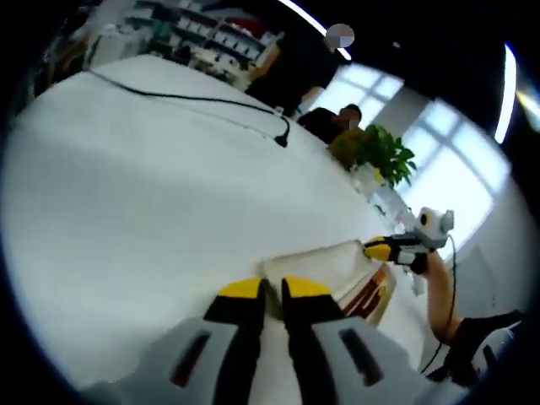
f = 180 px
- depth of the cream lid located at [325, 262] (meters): 0.19
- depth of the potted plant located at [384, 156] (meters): 0.78
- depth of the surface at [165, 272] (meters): 0.08
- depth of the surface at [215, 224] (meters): 0.14
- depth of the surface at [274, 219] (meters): 0.19
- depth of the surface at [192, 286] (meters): 0.09
